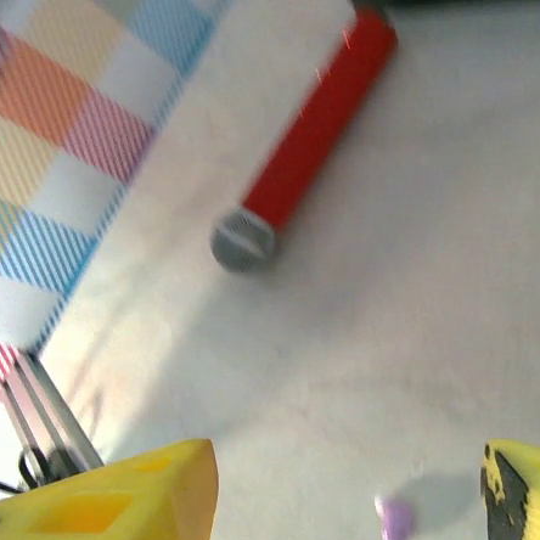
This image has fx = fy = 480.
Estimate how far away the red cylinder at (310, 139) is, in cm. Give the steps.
Physical span: about 22.9 cm
Opposite edges: (227, 268), (387, 22)
Span in the image = sqrt((387 - 227)^2 + (268 - 22)^2) = 293 px
Depth = focal length * physical span / span in the image = 480 * 22.9 / 293 = 37.5 cm
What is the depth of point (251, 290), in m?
0.40
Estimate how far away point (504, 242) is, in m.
0.28
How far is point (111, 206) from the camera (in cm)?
65.9
